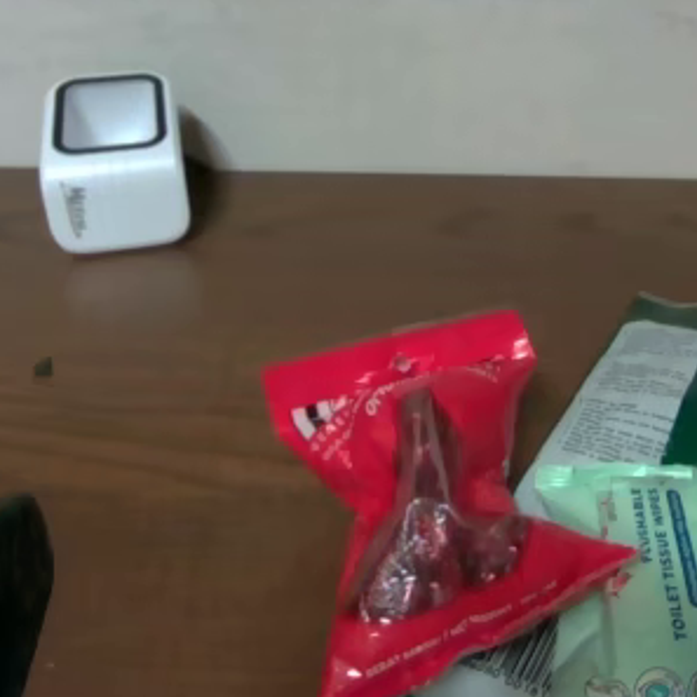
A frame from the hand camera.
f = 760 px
> For an observer way out past the red snack packet located at [395, 409] and the white barcode scanner, facing the camera, which would be the foreground object, the white barcode scanner or the red snack packet located at [395, 409]?
A) the red snack packet
B) the white barcode scanner
B)
> Could the gripper sweep through the whole right half of the photo and hit the pale green wipes pack?
A) yes
B) no
A)
> Which of the red snack packet located at [395, 409] or the white barcode scanner could a straight wire from the camera reach only using the longer length?
A) the white barcode scanner
B) the red snack packet
A)
> Would you be wrong to say the pale green wipes pack is in neither the centre nor the right of the picture?
A) no
B) yes
B)
